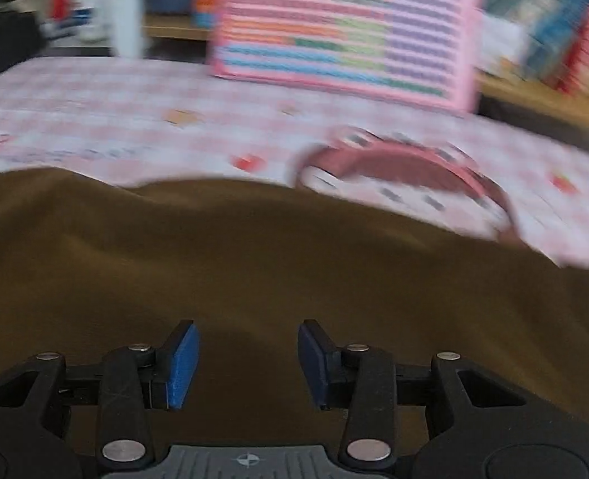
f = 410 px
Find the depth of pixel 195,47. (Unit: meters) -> 0.542 m
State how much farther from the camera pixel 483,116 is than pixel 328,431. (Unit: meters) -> 0.313 m
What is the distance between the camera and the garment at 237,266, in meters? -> 0.221 m
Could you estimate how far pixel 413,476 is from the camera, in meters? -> 0.053 m
